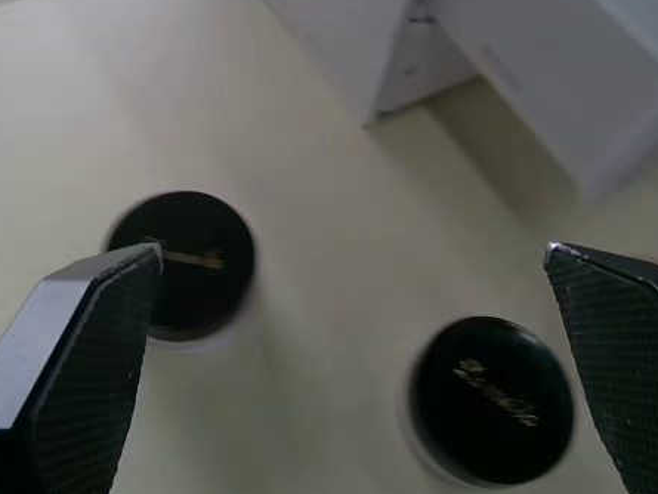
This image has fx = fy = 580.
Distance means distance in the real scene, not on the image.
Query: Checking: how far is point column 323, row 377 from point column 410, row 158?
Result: 0.105 metres.
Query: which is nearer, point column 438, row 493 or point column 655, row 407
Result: Point column 655, row 407.
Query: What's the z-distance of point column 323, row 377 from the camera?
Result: 0.210 metres.
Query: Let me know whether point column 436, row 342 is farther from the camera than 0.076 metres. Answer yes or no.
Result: Yes.
